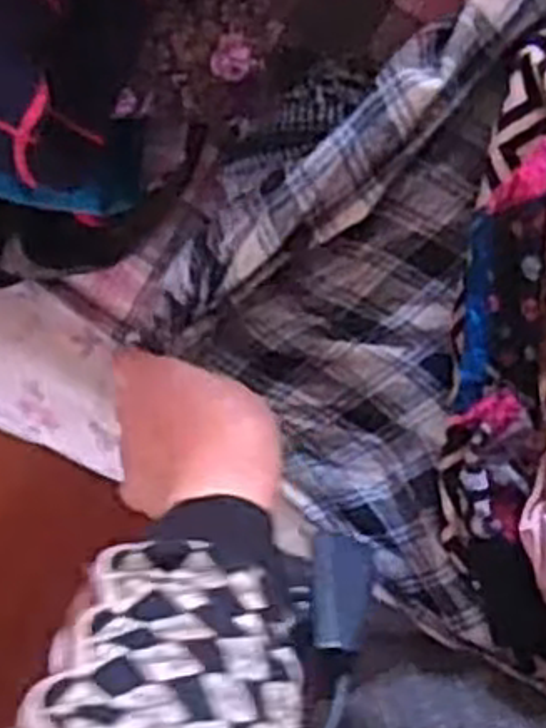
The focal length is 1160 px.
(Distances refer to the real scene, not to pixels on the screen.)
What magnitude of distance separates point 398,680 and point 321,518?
0.333 feet

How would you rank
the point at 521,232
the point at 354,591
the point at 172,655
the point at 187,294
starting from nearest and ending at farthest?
1. the point at 172,655
2. the point at 354,591
3. the point at 521,232
4. the point at 187,294

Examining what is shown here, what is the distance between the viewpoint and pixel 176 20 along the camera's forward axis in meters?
0.516

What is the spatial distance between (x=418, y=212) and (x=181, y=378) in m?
0.164

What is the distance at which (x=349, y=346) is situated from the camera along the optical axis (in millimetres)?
656

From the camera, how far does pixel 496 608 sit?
619 millimetres

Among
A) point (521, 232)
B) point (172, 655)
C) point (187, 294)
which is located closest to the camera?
point (172, 655)

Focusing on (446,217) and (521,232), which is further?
(446,217)

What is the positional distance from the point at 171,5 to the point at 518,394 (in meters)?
0.253

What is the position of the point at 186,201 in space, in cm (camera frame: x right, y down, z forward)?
(-4.8, -8.9, 66.1)

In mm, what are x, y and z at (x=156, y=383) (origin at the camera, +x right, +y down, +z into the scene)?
(-60, 10, 601)

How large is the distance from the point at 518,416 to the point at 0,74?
0.296m

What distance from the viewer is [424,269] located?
0.655 m

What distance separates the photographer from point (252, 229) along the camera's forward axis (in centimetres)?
60.3

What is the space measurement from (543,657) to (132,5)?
39.0 cm

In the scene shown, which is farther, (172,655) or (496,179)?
(496,179)

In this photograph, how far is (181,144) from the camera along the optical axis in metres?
0.628

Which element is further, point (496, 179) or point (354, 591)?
point (496, 179)

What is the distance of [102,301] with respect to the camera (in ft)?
2.232

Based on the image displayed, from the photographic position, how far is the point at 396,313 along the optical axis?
65.4 cm

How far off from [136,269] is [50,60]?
20.8cm

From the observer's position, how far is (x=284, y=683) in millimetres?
393

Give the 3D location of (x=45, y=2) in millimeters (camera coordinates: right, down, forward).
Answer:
(-87, -138, 471)
